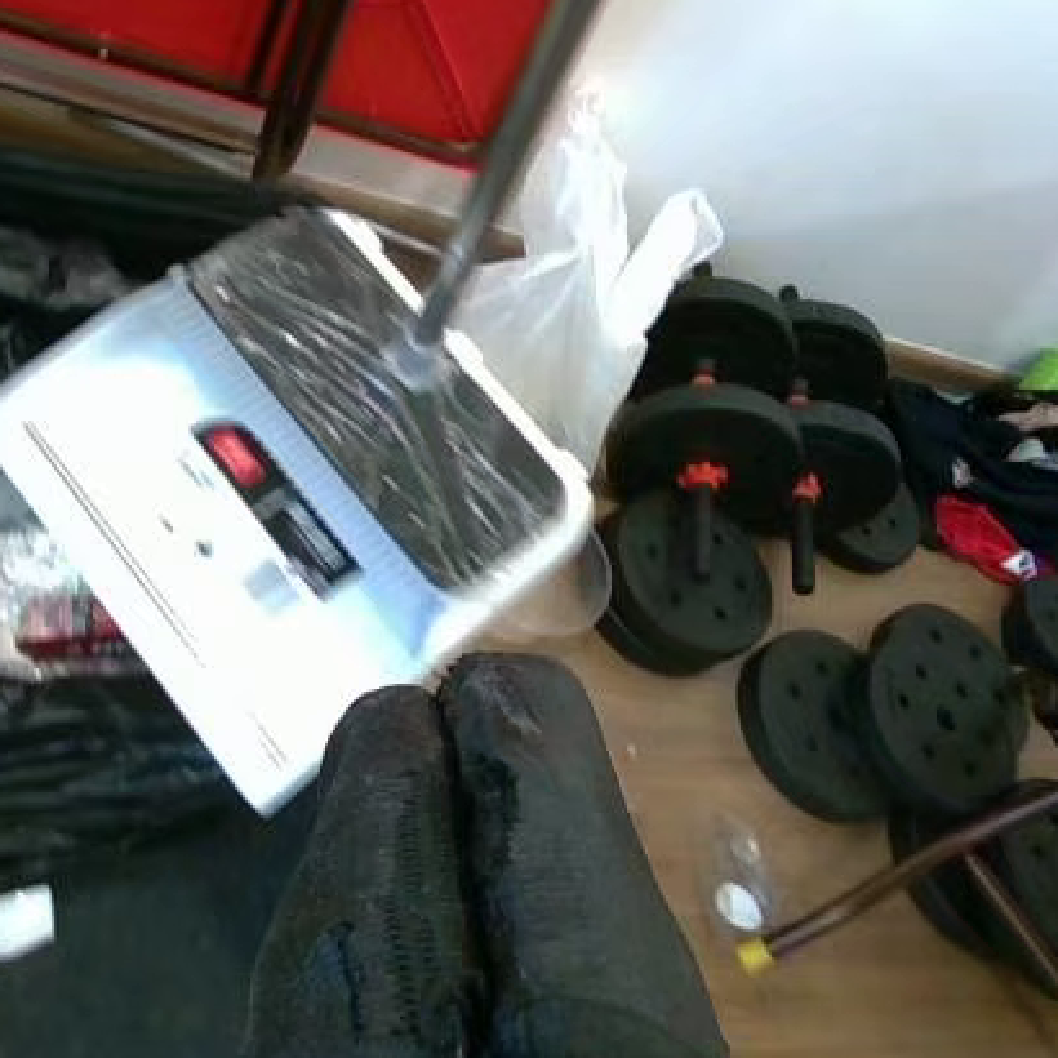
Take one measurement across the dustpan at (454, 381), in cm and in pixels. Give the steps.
Real span ≈ 22.6 cm
Opposite edges: (322, 209), (579, 542)
Apparent span = √((579 - 322)² + (542 - 209)²) = 421 px
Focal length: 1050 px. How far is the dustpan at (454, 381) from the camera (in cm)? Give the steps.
Distance = focal length × real span / apparent span = 1050 × 22.6 / 421 = 56.4 cm
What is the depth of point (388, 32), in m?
0.926
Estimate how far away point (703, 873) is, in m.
1.007
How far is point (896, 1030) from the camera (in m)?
1.015
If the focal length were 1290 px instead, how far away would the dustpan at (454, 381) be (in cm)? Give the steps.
Distance = focal length × real span / apparent span = 1290 × 22.6 / 421 = 69.2 cm
